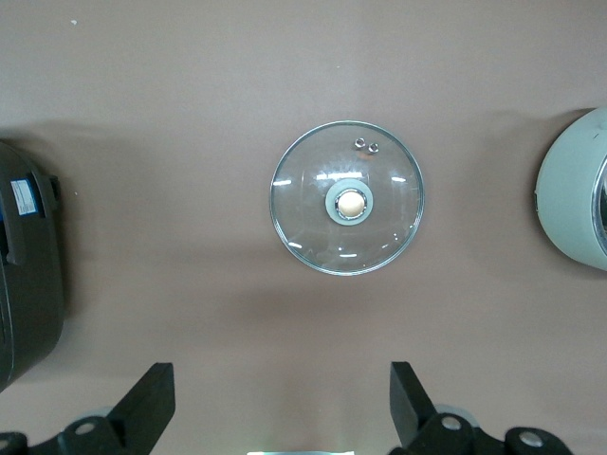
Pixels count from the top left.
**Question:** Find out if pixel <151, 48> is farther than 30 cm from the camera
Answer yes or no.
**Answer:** Yes

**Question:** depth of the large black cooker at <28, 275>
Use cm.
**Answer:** 47.6

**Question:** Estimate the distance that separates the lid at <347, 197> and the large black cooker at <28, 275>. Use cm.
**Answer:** 44.0

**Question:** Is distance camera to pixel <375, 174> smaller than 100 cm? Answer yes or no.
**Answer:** Yes

